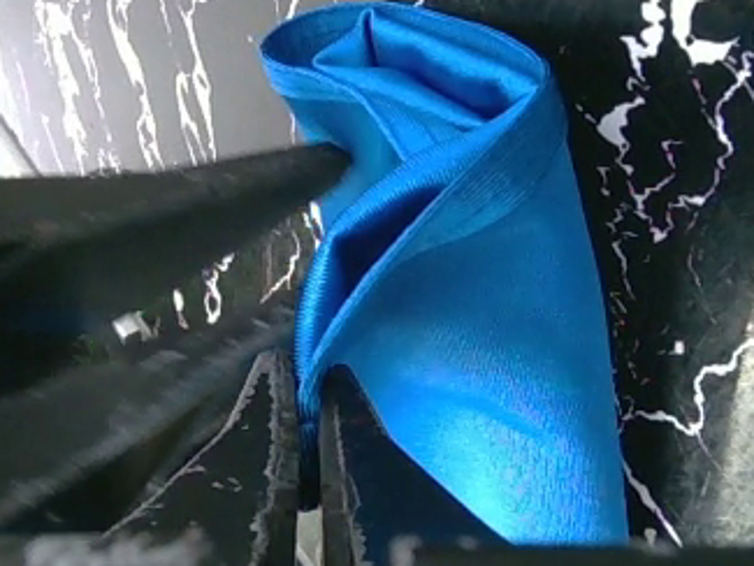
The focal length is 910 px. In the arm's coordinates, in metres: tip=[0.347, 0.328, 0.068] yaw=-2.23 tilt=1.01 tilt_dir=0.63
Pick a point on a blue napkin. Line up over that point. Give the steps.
Blue napkin: pixel (455, 291)
Spot straight below the gripper: (395, 332)
Error right in the picture ≈ 0.005 m
Error up in the picture ≈ 0.009 m
Picture right, in the arm's axes = (cos(yaw), sin(yaw)) = (cos(-2.23), sin(-2.23)) = (-0.612, -0.790)
Picture up, in the arm's axes = (-sin(yaw), cos(yaw)) = (0.790, -0.612)
Move = error right × picture right + error up × picture up = 0.005 × (-0.612, -0.790) + 0.009 × (0.790, -0.612) = (0.004, -0.009) m
New position = tip + move = (0.347, 0.328) + (0.004, -0.009) = (0.351, 0.319) m
Distance to move = √(0.004² + (-0.009)²) = 0.010 m
Already lined up (within 0.02 m)? 0.010 < 0.02, so yes
